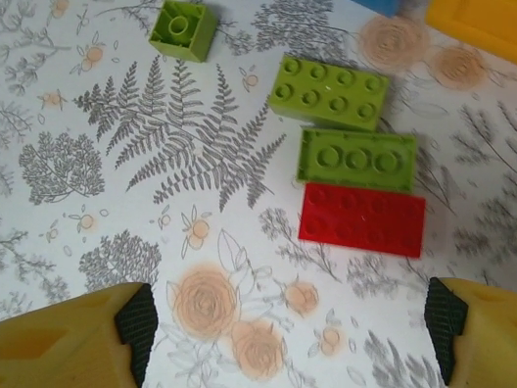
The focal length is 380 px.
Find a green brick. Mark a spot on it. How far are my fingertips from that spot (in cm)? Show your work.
Where the fingertips would meet: at (290, 298), depth ≈ 9.3 cm
Green brick: at (356, 158), depth ≈ 21.5 cm
Ahead = object depth - fingertip depth = 21.5 - 9.3 = 12.2 cm
Right of the fingertips ≈ 3.9 cm
Down from the fingertips ≈ -3.2 cm
Distance = √(ahead² + right² + down²) = √(12.2² + 3.9² + (-3.2)²) = 13.2 cm
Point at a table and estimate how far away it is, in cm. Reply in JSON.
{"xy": [117, 164], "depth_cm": 25.6}
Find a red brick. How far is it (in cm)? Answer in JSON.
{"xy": [362, 219], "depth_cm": 19.8}
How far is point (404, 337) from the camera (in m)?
0.200
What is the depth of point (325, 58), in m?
0.243
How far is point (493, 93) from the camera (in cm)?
21.8
